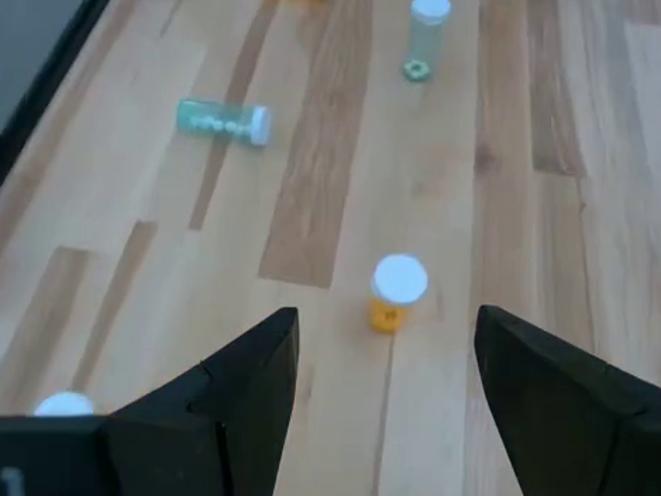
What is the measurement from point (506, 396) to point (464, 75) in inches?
13.24

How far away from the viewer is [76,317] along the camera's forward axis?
10.79 inches

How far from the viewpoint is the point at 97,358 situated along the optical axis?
0.866 feet

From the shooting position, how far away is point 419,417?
0.826 ft

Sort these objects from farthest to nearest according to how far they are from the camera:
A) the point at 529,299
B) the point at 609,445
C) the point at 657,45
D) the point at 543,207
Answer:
the point at 657,45, the point at 543,207, the point at 529,299, the point at 609,445

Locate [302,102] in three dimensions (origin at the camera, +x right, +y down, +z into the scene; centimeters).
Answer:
(-2.1, -11.2, 35.2)

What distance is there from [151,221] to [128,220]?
0.015m

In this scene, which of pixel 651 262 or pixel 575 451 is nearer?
pixel 575 451

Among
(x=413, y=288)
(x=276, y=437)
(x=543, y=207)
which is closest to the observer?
(x=276, y=437)

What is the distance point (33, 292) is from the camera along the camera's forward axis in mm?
280

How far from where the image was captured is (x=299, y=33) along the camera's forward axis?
385mm

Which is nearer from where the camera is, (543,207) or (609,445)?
(609,445)

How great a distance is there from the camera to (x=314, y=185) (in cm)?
31.8

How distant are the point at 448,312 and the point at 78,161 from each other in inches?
10.74

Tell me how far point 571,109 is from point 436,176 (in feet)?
0.440

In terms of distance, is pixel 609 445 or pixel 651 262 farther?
pixel 651 262

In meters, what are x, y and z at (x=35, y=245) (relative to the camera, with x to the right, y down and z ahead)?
(-0.187, -0.001, 0.294)

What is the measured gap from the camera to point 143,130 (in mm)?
336

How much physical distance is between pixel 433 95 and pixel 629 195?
16.2 centimetres

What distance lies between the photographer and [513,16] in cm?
40.1

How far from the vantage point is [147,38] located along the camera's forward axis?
0.378m

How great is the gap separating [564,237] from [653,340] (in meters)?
0.082

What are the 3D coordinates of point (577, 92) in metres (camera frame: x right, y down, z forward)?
(0.201, -0.127, 0.361)
